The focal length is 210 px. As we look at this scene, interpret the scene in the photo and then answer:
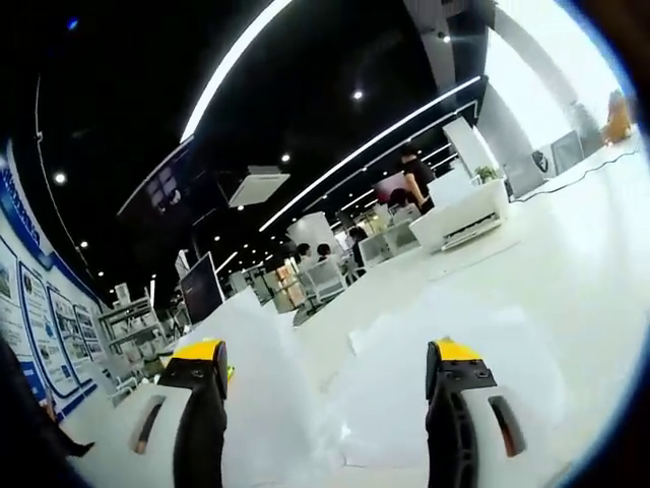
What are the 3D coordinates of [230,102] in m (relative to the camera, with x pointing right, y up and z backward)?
(-1.090, 1.652, -1.852)

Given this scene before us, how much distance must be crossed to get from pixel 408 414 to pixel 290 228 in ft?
18.07

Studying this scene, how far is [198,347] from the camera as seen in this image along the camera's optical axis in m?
0.09

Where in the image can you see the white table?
[599,234]

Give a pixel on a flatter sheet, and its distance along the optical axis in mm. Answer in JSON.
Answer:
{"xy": [406, 376], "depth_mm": 218}

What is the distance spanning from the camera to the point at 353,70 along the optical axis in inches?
81.82

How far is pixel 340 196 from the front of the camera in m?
5.81

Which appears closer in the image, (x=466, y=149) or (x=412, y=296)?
(x=412, y=296)

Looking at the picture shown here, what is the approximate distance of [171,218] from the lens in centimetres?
70.0

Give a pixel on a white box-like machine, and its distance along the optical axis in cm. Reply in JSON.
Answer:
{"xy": [462, 219], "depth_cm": 68.8}

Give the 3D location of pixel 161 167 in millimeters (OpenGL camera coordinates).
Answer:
(-676, 330, -647)

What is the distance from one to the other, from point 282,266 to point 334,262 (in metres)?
2.35

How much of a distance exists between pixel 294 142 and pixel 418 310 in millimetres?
3424

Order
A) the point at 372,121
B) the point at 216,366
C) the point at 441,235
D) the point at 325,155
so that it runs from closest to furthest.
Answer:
the point at 216,366, the point at 441,235, the point at 372,121, the point at 325,155

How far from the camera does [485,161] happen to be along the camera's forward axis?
13.083ft

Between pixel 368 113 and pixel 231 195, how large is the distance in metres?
2.72

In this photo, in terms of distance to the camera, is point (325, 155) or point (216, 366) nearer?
point (216, 366)

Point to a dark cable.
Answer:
(556, 190)

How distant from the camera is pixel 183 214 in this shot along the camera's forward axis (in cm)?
70.1

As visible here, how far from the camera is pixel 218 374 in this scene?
0.08 meters

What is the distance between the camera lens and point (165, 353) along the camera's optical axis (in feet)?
1.67
